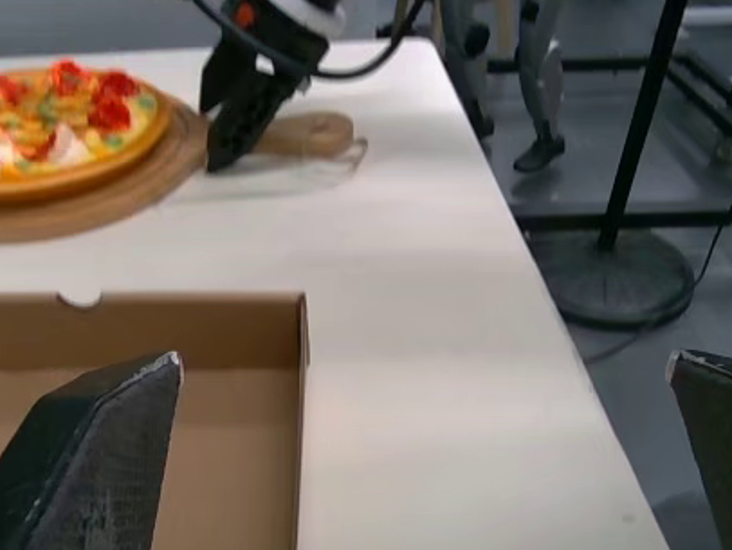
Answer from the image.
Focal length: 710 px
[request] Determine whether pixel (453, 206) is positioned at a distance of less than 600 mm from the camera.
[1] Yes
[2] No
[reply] [1]
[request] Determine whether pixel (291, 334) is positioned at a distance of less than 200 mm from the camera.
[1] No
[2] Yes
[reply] [1]
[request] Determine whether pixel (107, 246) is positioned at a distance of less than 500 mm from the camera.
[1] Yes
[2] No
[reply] [1]
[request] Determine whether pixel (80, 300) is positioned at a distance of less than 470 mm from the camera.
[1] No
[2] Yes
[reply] [2]
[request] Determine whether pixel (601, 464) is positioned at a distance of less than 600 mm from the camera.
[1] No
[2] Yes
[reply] [2]
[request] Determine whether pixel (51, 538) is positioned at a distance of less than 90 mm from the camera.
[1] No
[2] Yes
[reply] [2]
